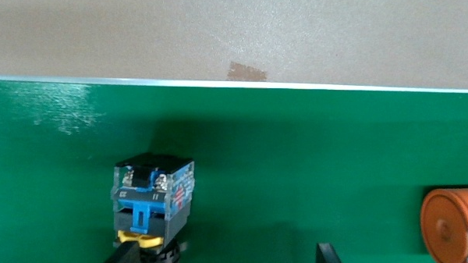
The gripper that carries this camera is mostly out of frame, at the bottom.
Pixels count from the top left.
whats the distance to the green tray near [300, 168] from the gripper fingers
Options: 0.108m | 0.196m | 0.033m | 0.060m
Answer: 0.060m
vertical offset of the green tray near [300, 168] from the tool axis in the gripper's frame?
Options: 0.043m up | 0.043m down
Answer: 0.043m up
